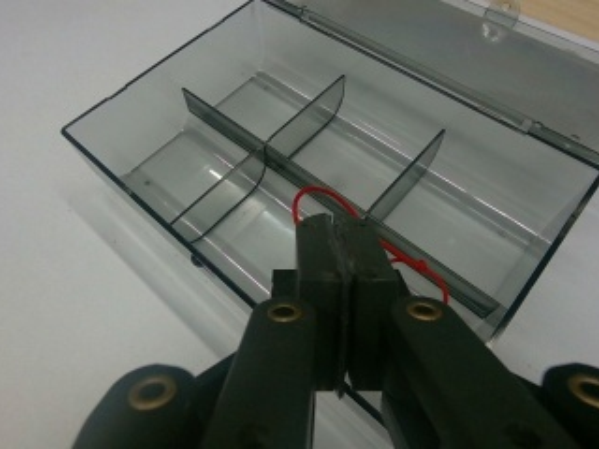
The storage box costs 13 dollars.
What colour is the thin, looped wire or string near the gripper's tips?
Red.
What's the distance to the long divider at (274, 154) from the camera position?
Approx. 19.3 cm.
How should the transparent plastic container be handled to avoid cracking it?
Grip it gently, without squeezing hard.
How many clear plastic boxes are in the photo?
There is one clear plastic box.
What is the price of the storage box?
The storage box costs 13 dollars.
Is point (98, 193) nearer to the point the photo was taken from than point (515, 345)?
No.
